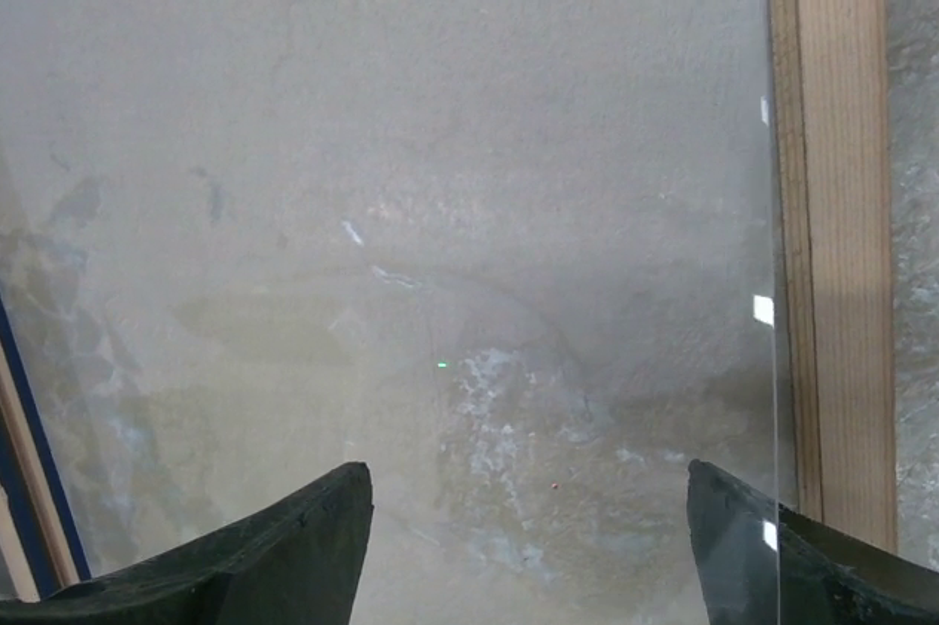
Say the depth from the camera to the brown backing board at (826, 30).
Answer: About 13.8 cm.
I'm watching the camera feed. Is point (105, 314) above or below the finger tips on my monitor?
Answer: In the camera image, point (105, 314) is above the finger tips.
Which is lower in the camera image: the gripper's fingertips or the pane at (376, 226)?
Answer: The gripper's fingertips are lower in the camera image.
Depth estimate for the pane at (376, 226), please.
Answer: Roughly 18.9 cm from the viewpoint.
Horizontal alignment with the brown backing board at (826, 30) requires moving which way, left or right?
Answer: Going by the photo, right.
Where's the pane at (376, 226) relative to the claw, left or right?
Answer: I'd say left.
